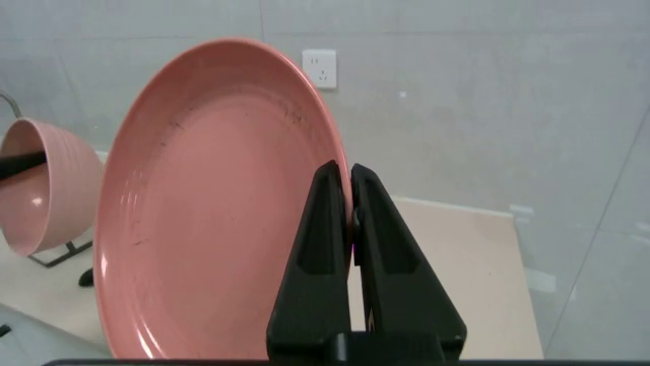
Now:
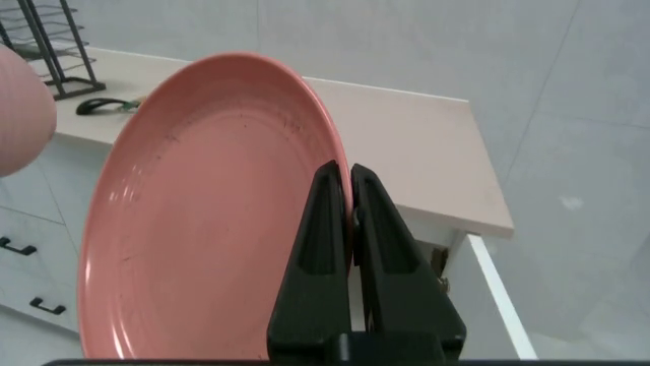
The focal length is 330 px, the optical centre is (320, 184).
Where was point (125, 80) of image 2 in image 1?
hidden
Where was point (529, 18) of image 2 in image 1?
[580, 129]
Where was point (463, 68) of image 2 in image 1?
[502, 180]
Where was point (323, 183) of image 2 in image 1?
on the gripper
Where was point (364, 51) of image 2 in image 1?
[384, 163]
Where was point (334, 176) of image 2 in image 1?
on the gripper
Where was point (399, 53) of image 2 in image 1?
[424, 165]
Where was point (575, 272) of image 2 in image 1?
out of view
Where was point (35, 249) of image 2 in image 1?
out of view
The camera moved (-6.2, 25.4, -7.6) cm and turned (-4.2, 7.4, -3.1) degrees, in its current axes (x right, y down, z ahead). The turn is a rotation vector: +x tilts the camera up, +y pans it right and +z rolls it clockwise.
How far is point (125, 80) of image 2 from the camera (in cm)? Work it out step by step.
Match in image 1: hidden, so can't triangulate
Depth ≈ 75.9 cm
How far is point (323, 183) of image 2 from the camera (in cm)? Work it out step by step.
Match in image 1: it moves with the camera, so can't triangulate
Depth ≈ 10.9 cm
